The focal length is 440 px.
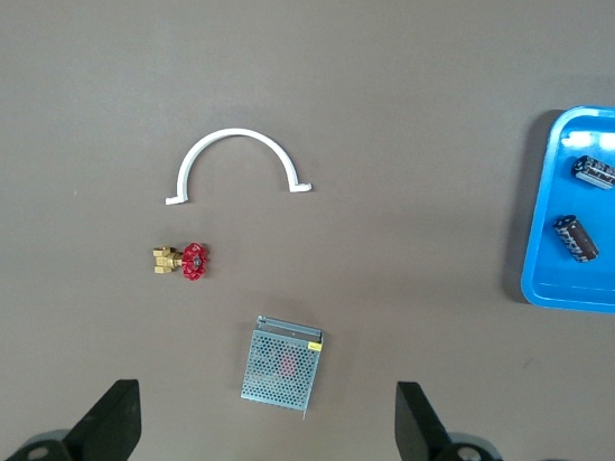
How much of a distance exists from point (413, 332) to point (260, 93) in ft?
1.32

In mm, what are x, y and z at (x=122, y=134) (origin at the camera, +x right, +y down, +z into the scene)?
(-258, -134, 600)

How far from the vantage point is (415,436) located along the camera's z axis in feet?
0.41

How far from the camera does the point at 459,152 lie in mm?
591

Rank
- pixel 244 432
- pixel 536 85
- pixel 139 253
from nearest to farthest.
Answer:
1. pixel 536 85
2. pixel 139 253
3. pixel 244 432

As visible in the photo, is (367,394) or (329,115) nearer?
(329,115)

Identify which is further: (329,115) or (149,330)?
(149,330)

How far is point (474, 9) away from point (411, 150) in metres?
0.19

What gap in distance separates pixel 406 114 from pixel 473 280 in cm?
25.1

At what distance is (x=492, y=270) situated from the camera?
24.32 inches

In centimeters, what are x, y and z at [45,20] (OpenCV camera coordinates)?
(-35.3, -28.3, 57.7)

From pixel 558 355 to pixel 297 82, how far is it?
54.1 cm

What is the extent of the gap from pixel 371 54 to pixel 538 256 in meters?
0.36

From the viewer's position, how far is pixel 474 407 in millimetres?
655

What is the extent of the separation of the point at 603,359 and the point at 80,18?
2.877ft

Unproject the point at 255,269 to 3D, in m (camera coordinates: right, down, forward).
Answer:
(-0.075, 0.056, 0.629)

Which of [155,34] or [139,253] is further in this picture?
[139,253]

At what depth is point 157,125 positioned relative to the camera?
0.60 meters

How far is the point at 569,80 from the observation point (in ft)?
1.87

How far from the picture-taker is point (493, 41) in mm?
565

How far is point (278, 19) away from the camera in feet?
1.86

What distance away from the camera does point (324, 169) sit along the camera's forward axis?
0.60 m

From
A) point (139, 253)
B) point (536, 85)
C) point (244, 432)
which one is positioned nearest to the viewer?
point (536, 85)
